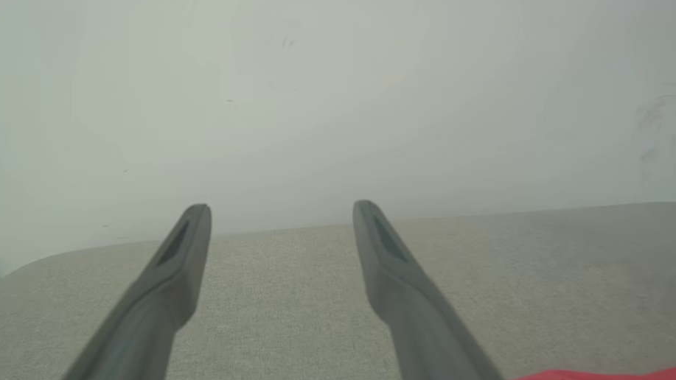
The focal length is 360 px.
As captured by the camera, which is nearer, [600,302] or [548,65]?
[600,302]

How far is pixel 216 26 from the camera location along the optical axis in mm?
570

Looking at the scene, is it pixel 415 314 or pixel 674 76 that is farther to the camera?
pixel 674 76

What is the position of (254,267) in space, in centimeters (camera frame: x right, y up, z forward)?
(-9.8, -9.2, 42.1)

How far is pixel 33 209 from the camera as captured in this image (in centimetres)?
64.0

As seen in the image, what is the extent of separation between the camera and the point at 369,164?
0.71m

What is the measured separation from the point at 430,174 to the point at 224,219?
0.42 m

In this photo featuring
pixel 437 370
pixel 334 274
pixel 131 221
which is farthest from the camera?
pixel 131 221

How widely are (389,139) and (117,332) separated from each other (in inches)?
26.07

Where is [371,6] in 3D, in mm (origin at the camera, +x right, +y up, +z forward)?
(54, 303, 601)

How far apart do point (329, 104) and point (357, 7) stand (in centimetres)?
16.3

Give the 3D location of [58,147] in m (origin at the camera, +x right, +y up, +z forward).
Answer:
(-0.506, 0.077, 0.601)

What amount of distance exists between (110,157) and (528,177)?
82.5cm

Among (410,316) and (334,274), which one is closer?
(410,316)

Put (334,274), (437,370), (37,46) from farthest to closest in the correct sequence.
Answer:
(37,46) > (334,274) > (437,370)

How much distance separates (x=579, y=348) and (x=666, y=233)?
1.025ft

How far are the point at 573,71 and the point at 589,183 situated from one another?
253 millimetres

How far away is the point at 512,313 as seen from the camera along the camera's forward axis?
350mm

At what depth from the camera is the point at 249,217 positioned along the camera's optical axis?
0.71m

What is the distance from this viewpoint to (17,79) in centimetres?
54.3

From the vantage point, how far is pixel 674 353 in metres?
0.31

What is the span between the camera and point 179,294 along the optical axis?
0.08 metres

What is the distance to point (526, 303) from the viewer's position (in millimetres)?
365
